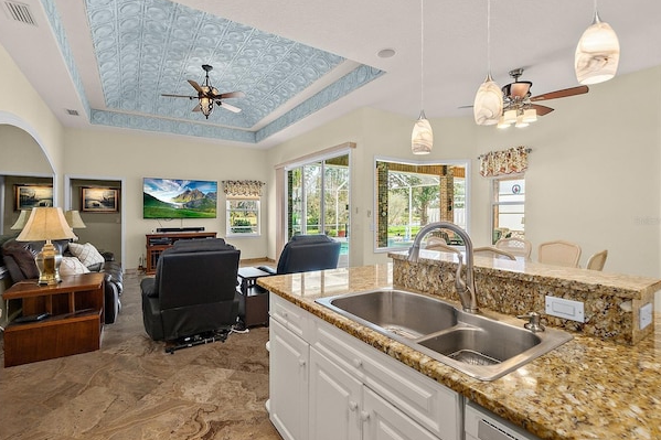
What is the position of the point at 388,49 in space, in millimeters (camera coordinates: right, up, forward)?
(592, 1743, 3258)

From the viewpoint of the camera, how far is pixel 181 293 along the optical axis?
9.25 feet

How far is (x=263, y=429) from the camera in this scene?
1885mm

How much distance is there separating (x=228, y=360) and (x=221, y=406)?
64 centimetres

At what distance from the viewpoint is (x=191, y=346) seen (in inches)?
116

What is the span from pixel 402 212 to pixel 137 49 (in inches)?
181

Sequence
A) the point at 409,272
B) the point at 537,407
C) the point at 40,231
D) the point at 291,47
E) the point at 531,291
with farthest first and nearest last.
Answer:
the point at 291,47 → the point at 40,231 → the point at 409,272 → the point at 531,291 → the point at 537,407

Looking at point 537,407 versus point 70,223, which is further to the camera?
point 70,223

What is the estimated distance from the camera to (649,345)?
1047mm

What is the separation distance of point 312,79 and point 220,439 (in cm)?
439

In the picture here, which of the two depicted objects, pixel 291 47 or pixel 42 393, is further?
pixel 291 47

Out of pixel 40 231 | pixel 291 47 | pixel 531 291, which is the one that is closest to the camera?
pixel 531 291

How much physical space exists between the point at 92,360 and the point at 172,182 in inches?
191

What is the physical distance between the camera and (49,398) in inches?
84.6

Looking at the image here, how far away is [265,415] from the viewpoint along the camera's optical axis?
6.62ft

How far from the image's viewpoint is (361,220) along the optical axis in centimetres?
499

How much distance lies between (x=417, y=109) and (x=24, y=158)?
5.26 m

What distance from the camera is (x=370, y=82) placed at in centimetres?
404

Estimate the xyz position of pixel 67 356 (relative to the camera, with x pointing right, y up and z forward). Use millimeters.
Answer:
(-2320, -1207, 2733)

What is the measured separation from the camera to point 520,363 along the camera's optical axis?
91 cm

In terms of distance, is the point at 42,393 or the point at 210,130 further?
the point at 210,130

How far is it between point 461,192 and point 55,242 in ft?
21.0

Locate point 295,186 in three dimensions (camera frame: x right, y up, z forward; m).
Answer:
(-0.80, 0.74, 7.09)
